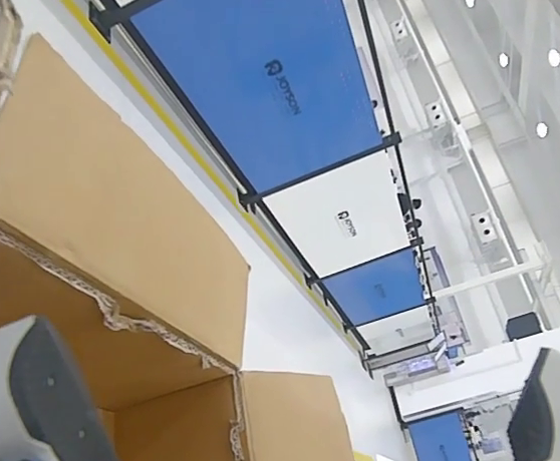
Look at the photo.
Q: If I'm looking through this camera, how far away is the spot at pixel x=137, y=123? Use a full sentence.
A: The spot at pixel x=137, y=123 lies at roughly 233 cm from the camera.
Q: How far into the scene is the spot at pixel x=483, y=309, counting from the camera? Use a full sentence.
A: The depth at the spot at pixel x=483, y=309 is 652 cm.
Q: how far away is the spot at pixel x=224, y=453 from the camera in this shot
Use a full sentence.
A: The depth at the spot at pixel x=224, y=453 is 44 cm.
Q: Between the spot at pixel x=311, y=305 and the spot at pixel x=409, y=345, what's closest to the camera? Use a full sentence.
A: The spot at pixel x=311, y=305 and the spot at pixel x=409, y=345 differ in depth, and the closer of them is the spot at pixel x=311, y=305.
